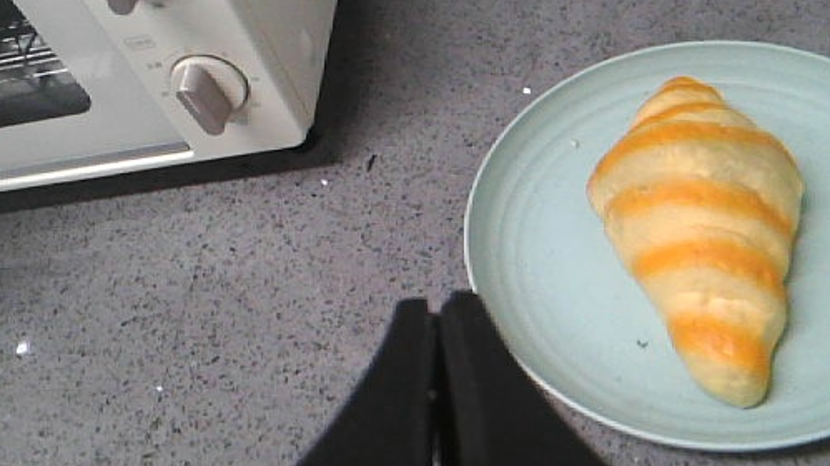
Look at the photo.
Q: Teleop here, how wide is the bread so I can set the jaws, in millimeters?
A: ~79 mm
Q: If you measured the bread with a tape, what would you get along its longest side, in millimeters?
A: ~114 mm
Q: Depth of the pale green plate from the viewer, in millimeters?
A: ~353 mm
Q: Give me the range from the camera to the bread. (in millimeters)
A: ~309 mm
